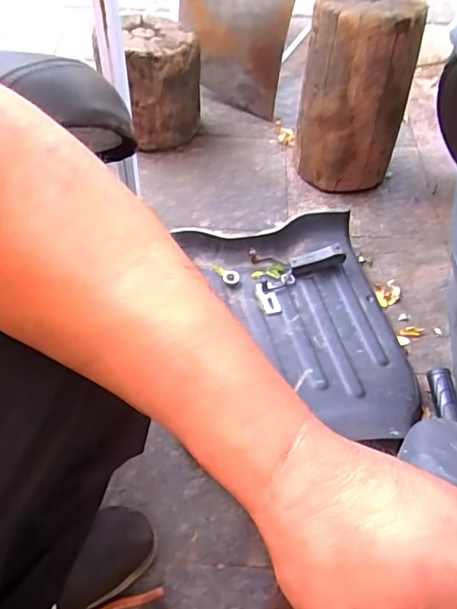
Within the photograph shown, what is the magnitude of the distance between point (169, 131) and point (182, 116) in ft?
0.145

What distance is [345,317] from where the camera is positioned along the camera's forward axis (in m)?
0.848

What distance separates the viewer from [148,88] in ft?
3.413

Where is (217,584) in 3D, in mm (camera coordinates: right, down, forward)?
(-13, 347, 607)

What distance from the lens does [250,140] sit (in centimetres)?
120.9

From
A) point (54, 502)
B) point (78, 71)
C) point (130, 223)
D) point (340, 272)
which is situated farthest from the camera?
point (340, 272)

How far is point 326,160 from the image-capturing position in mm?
1057

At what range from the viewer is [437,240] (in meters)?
1.023

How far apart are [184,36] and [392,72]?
0.426m

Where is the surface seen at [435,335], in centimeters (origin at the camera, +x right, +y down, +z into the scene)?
(35.2, 5.4, 87.0)

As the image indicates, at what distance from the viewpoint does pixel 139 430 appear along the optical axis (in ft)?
1.073

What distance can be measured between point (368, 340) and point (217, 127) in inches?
27.18

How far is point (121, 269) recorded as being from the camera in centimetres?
23.4

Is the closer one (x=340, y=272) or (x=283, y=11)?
(x=340, y=272)

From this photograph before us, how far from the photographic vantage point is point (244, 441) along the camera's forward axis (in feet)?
0.682

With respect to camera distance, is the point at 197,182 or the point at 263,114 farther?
the point at 263,114

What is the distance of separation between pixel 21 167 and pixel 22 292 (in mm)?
57

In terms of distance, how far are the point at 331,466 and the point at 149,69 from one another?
0.981 m

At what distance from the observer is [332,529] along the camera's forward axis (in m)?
0.196

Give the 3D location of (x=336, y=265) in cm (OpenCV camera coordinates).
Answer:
(18.8, -6.8, 89.6)

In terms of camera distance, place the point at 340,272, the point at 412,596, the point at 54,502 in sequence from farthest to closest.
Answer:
the point at 340,272 → the point at 54,502 → the point at 412,596

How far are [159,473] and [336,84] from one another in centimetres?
74.6

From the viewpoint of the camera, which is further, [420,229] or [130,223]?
[420,229]
